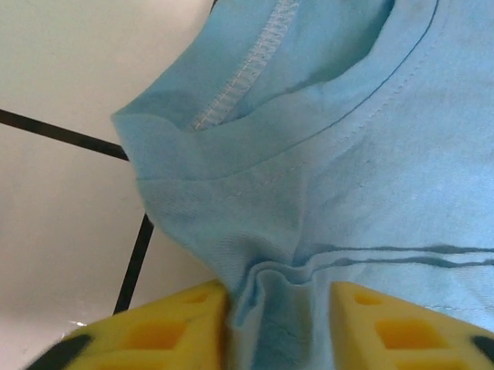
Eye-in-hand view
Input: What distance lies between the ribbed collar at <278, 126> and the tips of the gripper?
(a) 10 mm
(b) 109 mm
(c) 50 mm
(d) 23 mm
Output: (c)
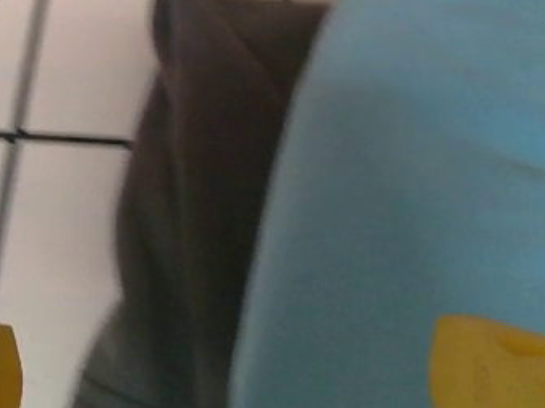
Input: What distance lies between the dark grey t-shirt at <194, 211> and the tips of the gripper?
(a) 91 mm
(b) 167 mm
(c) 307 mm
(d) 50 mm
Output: (a)
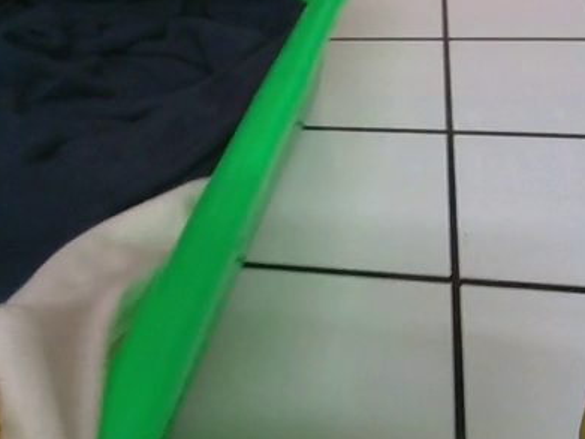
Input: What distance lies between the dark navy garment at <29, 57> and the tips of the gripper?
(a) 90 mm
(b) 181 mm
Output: (b)
